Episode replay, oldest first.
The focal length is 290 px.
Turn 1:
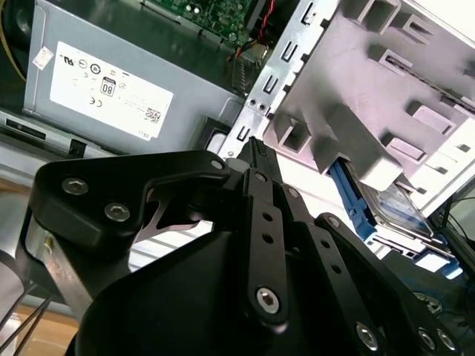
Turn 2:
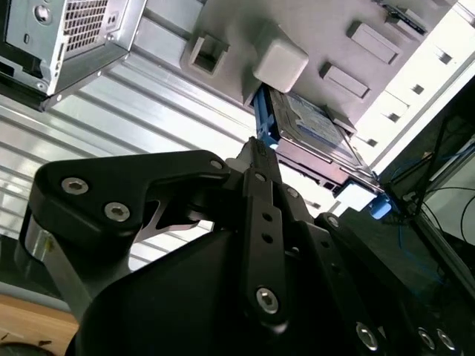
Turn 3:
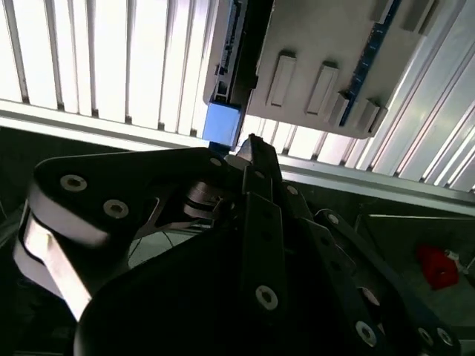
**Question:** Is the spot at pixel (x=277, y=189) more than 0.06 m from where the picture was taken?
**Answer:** Yes

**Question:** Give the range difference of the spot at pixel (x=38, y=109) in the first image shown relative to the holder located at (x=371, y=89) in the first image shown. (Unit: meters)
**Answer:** Approximately -0.140 m

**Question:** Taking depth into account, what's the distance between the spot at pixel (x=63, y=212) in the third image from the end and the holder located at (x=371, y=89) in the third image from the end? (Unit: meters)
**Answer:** Approximately 0.360 m

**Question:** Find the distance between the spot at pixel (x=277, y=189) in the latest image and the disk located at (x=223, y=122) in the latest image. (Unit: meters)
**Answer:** Approximately 0.079 m

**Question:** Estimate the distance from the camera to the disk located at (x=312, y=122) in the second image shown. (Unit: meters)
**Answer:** Approximately 0.272 m

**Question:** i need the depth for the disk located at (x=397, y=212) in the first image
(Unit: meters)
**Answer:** Approximately 0.305 m

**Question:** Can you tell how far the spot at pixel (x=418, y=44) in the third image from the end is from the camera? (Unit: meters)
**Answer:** Approximately 0.318 m

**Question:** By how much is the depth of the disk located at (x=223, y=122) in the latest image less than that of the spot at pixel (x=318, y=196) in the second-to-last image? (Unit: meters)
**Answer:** 0.241 m

